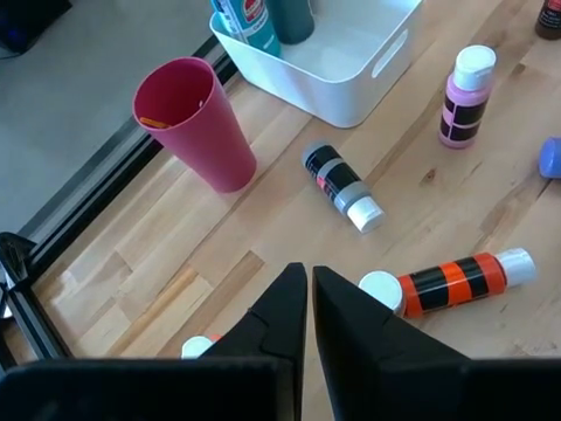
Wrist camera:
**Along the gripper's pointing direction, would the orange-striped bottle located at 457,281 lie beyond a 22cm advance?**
No.

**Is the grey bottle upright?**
No, the grey bottle is lying on its side.

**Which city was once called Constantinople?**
Istanbul

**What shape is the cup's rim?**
Round

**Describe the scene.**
A black gripper reaches over a wooden surface scattered with small bottles, several of them with white caps. A pink cup and a white bin holding a few items stand near a dark metal rail. Beyond the rail is a plain grey area.

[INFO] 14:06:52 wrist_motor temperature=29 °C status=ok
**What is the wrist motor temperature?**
The wrist motor temperature is 29 °C.

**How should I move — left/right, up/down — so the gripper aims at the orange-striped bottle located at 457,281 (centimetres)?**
Right 12.8cm, then down 8.8cm.

